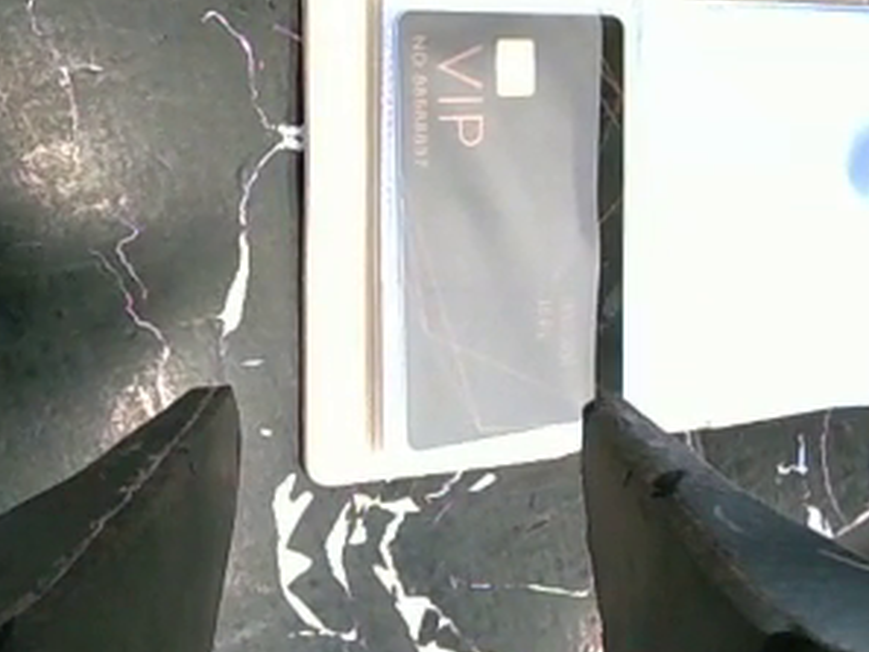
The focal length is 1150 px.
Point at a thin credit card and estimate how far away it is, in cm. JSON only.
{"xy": [495, 109], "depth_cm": 22.6}
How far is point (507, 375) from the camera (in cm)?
23.4
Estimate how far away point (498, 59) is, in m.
0.226
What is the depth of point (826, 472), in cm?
29.9
